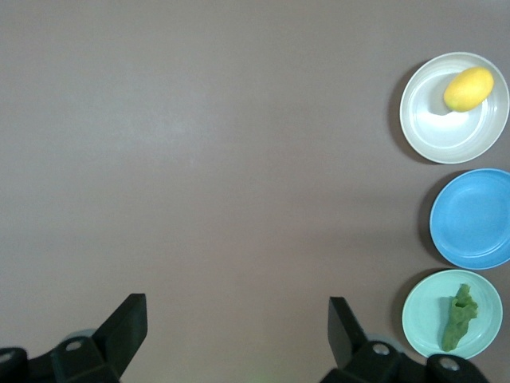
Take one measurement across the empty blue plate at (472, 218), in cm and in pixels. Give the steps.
Physical size ≈ 19.3 cm
Edges: (469, 171), (469, 269)
Size in the image = 269 − 171 = 98 px
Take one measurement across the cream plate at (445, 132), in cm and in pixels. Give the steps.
Physical size ≈ 20.0 cm
Edges: (454, 52), (454, 163)
Size in the image = 163 − 52 = 111 px
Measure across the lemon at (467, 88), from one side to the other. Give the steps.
Physical size ≈ 6.2 cm
Edges: (456, 75), (481, 103)
Size in the image = √((481 − 456)² + (103 − 75)²) = 38 px
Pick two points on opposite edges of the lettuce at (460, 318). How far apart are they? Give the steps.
Physical size ≈ 4.2 cm
Edges: (449, 316), (470, 321)
Size in the image = √((470 − 449)² + (321 − 316)²) = 22 px
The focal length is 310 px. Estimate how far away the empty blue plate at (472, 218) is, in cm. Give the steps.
Distance from the camera = focal length × physical size ÷ size in the image = 310 × 19.3 ÷ 98 = 61.1 cm
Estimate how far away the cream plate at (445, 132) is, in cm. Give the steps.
Distance from the camera = focal length × physical size ÷ size in the image = 310 × 20.0 ÷ 111 = 55.9 cm
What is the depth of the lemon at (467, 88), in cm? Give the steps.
Distance from the camera = focal length × physical size ÷ size in the image = 310 × 6.2 ÷ 38 = 50.6 cm
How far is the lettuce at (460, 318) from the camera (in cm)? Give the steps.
Distance from the camera = focal length × physical size ÷ size in the image = 310 × 4.2 ÷ 22 = 59.2 cm
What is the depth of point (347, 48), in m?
0.568
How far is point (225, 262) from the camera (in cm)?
62.6
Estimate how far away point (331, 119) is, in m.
0.586
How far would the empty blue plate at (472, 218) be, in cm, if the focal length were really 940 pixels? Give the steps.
Distance from the camera = focal length × physical size ÷ size in the image = 940 × 19.3 ÷ 98 = 185.1 cm
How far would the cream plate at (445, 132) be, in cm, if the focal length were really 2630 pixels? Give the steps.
Distance from the camera = focal length × physical size ÷ size in the image = 2630 × 20.0 ÷ 111 = 473.9 cm
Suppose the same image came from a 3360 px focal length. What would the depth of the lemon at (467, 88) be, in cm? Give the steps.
Distance from the camera = focal length × physical size ÷ size in the image = 3360 × 6.2 ÷ 38 = 548.2 cm
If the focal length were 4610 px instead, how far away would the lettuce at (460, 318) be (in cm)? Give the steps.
Distance from the camera = focal length × physical size ÷ size in the image = 4610 × 4.2 ÷ 22 = 880.1 cm
